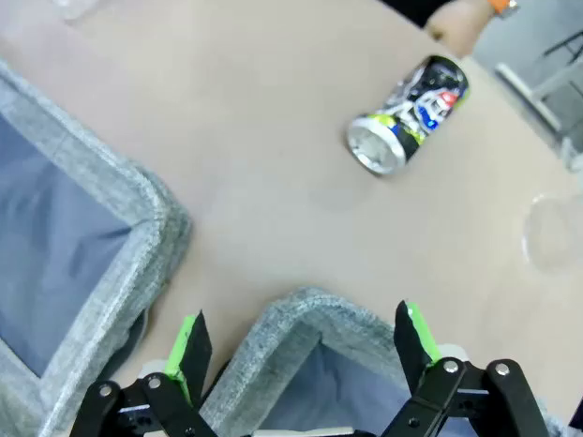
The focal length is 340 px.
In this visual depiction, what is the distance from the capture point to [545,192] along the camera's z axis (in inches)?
11.69

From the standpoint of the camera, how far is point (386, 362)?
224mm

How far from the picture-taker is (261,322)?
213 millimetres

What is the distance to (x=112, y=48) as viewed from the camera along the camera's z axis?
25.9 centimetres

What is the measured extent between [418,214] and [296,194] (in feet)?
0.336

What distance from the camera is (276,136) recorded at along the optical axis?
0.265 meters

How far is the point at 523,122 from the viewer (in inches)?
12.06

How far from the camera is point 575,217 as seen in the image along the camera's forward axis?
0.987 feet

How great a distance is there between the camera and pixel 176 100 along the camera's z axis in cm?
25.9

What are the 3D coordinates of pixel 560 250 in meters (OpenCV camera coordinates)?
(0.292, 0.033, 0.290)

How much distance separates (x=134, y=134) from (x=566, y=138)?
1.842 m

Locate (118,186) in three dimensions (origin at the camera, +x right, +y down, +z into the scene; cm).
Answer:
(-12.5, -2.4, 22.7)

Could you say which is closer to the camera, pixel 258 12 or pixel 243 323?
pixel 243 323

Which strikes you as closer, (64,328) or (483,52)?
(64,328)

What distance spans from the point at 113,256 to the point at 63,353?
0.089 metres

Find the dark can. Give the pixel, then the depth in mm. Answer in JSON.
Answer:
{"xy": [409, 114], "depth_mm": 239}

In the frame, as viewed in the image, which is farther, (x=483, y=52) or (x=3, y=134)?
(x=483, y=52)

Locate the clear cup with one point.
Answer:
(555, 234)

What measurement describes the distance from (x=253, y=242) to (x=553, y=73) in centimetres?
194.9
